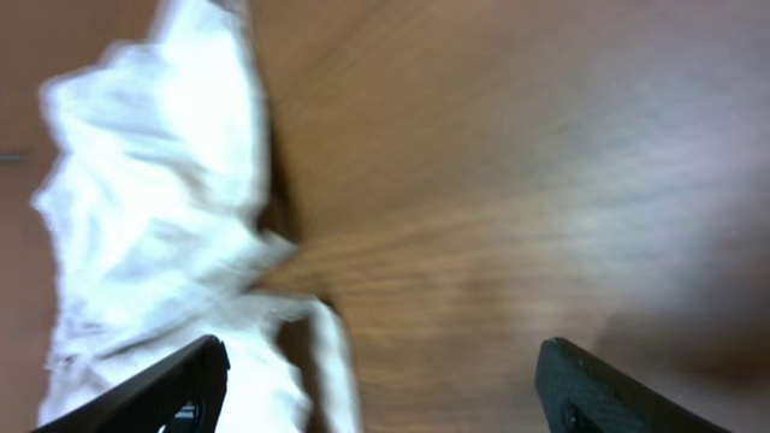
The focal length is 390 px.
**Question:** Need to know: does aligning with the cloth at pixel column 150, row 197 require a leftward move of the jaws?
**Answer:** yes

**Question:** Forward gap along the gripper's pointing direction between gripper tips and the cloth (millimeters)? Digits only.
**Answer:** 209

